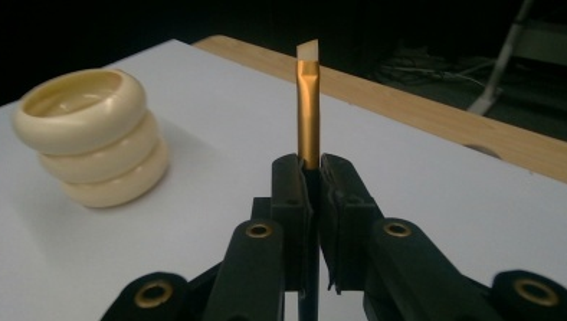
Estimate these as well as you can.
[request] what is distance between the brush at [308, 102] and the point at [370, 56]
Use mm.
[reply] approx 1728 mm
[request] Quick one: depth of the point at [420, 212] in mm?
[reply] Approximately 268 mm.
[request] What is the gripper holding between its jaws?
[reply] A slim brush with an angled tip
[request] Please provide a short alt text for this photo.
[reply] Robot gripper above a white tabletop
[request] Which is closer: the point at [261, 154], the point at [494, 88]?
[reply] The point at [261, 154] is the nearer one.
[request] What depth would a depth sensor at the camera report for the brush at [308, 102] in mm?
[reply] Close to 98 mm.
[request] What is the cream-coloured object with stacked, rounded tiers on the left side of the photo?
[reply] A ringed, hollow container or stack of rings
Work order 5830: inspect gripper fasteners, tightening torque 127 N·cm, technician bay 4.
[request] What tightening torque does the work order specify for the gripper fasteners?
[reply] The work order specifies a tightening torque of 127 N·cm.
